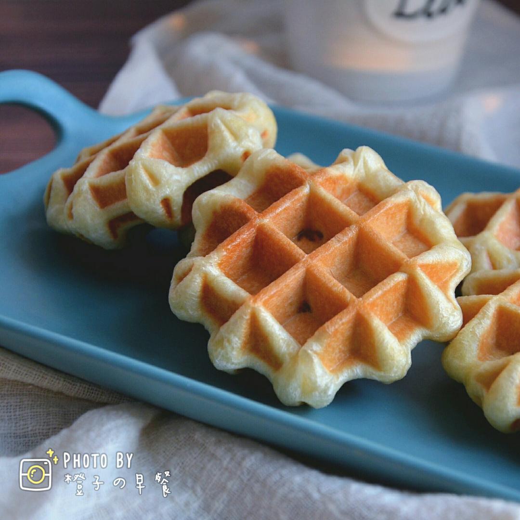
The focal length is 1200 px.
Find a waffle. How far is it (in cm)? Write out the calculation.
Position in the image: (319, 272)
Edges: (171, 282), (469, 266)
Apparent size = sqrt((469 - 171)**2 + (282 - 266)**2) = 298 px
Physical size ~ 9.5 cm
Depth = focal length * physical size / apparent size = 1200 * 9.5 / 298 = 38.3 cm
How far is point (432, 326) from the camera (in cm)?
37.5
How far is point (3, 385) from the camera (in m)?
0.406
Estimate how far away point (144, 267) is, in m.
0.434
